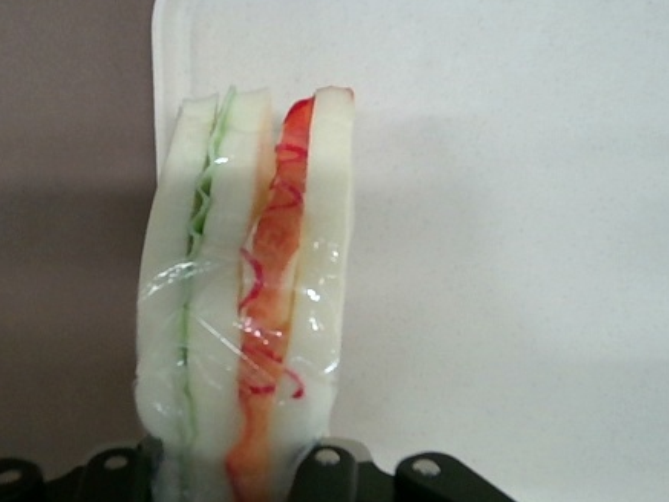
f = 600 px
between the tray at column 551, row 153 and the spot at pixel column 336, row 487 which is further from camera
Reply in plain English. Checking the tray at column 551, row 153 against the spot at pixel column 336, row 487, the farther from the camera turns out to be the tray at column 551, row 153.
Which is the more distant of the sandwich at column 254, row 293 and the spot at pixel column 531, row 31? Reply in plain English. Comparing the sandwich at column 254, row 293 with the spot at pixel column 531, row 31, the object at greater depth is the spot at pixel column 531, row 31.
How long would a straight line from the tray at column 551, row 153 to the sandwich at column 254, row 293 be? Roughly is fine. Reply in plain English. The vector from the tray at column 551, row 153 to the sandwich at column 254, row 293 has a length of 13 centimeters.
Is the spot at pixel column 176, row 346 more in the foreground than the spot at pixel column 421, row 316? Yes.
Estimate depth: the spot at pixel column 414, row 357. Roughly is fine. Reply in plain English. Seen from the camera, the spot at pixel column 414, row 357 lies at a depth of 22 centimeters.
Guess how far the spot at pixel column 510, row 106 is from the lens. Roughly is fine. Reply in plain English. The spot at pixel column 510, row 106 has a depth from the camera of 20 centimeters.
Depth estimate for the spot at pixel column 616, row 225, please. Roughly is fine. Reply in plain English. In camera coordinates, the spot at pixel column 616, row 225 has a depth of 21 centimeters.
